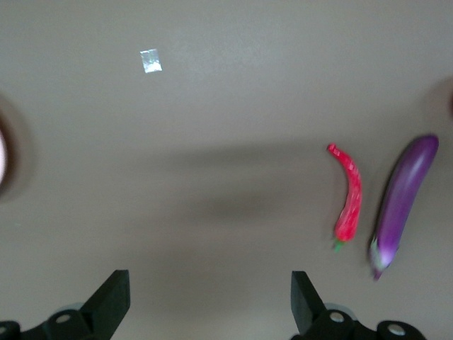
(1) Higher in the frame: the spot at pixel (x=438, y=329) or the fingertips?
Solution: The fingertips are higher in the frame.
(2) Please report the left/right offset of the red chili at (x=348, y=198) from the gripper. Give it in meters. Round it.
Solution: Taken left-right from the claw, the red chili at (x=348, y=198) is located 0.20 m to the right.
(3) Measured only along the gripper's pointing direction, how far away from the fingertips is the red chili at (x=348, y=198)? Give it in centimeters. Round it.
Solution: The approach depth from the fingertips to the red chili at (x=348, y=198) is about 27 cm.
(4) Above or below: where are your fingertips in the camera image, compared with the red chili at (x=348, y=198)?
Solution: The fingertips appear below the red chili at (x=348, y=198) in the camera image.
